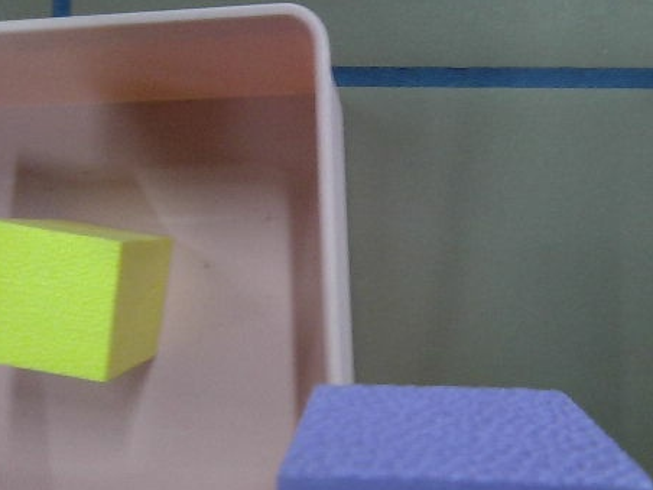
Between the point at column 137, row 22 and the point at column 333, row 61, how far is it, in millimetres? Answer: 116
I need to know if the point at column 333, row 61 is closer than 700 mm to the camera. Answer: yes
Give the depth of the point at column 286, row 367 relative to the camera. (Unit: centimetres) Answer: 34.1
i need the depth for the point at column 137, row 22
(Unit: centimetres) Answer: 24.2
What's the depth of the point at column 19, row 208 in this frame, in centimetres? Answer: 36.0
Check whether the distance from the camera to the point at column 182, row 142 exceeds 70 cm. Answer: no
